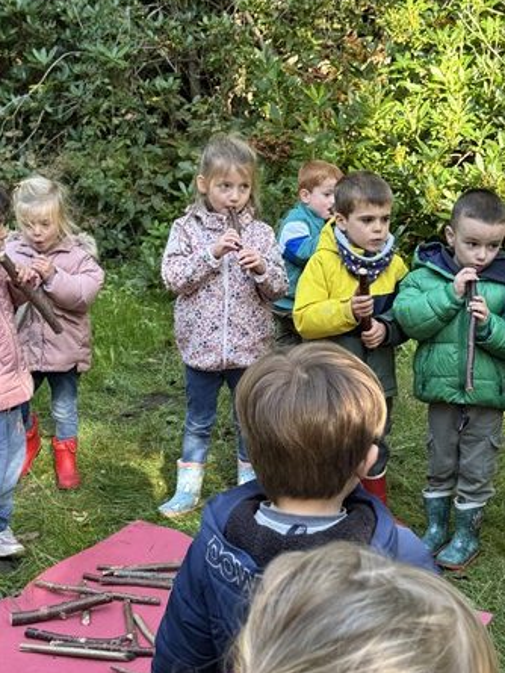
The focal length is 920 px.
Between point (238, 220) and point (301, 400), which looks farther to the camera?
point (238, 220)

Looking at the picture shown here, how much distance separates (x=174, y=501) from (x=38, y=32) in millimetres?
5968

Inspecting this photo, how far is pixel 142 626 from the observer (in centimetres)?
363

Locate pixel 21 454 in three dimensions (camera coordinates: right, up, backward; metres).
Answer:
(-1.02, -0.52, -4.06)

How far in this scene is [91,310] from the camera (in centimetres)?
755

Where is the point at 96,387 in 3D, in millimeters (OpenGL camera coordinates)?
(-1069, -351, -6283)

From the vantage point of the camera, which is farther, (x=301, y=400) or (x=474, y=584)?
(x=474, y=584)

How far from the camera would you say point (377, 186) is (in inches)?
162

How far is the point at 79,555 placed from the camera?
413 cm

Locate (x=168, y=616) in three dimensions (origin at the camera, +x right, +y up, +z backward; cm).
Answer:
(-20, -68, -225)

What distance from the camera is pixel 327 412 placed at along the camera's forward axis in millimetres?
2069

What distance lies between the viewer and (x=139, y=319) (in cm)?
741

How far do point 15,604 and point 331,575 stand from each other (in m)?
2.70

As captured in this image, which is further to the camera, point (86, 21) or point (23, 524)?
point (86, 21)

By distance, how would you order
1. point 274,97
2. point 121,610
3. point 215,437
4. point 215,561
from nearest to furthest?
1. point 215,561
2. point 121,610
3. point 215,437
4. point 274,97

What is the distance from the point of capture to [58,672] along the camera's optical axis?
3.37 metres

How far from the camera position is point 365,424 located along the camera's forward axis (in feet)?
6.89

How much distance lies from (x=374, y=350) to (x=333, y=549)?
2.90 metres

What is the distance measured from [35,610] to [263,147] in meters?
5.09

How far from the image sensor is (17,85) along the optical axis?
365 inches

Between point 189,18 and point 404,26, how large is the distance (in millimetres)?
2078

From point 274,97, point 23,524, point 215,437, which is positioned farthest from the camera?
point 274,97

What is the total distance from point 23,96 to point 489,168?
466 cm
